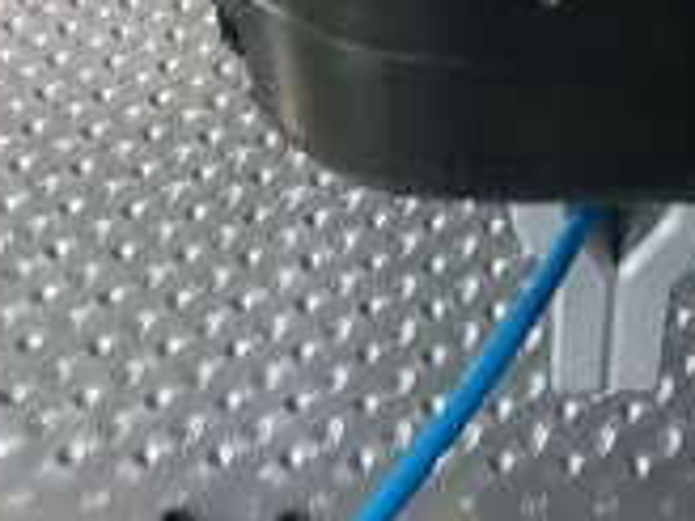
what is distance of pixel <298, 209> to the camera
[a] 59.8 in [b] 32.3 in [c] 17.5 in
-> c
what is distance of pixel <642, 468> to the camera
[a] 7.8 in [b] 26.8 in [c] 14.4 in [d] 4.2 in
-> c
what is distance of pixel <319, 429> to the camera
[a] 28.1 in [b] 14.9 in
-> b
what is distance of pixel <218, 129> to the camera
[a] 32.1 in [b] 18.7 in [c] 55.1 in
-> b
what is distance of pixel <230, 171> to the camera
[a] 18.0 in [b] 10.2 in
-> a
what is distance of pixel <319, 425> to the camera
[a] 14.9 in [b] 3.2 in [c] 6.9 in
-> a
